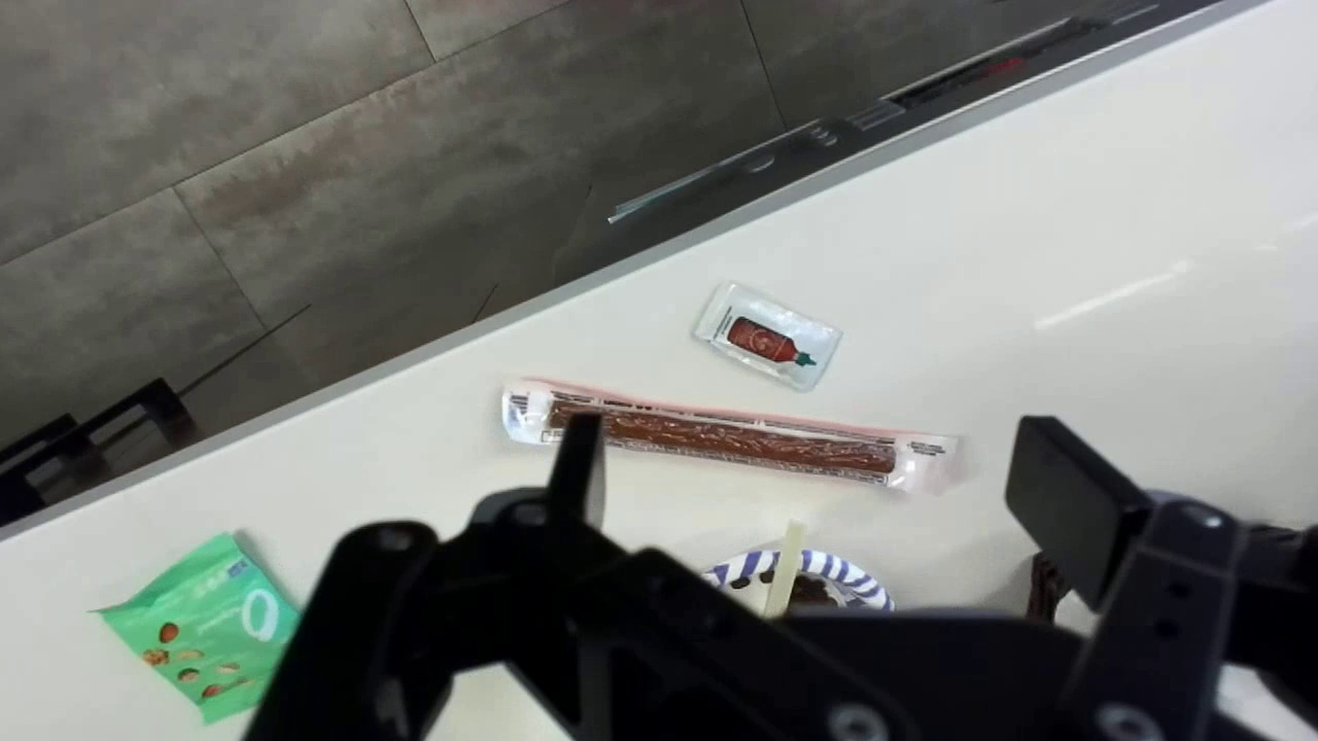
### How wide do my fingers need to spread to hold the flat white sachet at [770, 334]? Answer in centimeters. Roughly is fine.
4 cm.

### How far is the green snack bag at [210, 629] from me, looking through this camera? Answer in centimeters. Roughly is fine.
43 cm.

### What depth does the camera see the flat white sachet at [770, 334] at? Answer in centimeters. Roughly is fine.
40 cm.

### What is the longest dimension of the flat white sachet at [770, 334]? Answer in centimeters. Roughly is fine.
7 cm.

